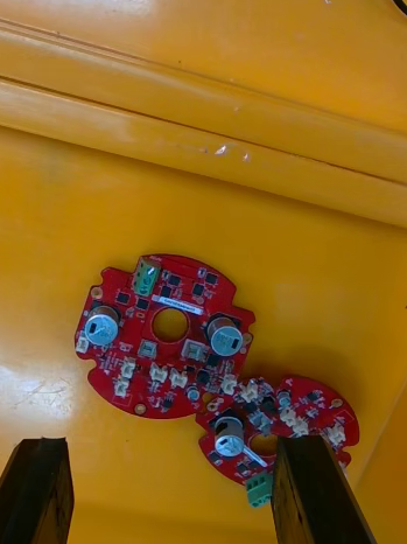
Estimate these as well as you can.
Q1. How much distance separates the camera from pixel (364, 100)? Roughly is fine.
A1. 22 cm

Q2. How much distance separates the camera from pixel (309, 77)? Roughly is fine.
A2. 21 cm

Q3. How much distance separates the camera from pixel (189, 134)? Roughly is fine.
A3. 16 cm

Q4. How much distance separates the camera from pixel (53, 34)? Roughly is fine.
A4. 20 cm

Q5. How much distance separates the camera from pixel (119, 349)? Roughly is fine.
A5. 25 cm

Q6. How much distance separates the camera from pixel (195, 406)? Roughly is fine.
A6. 26 cm

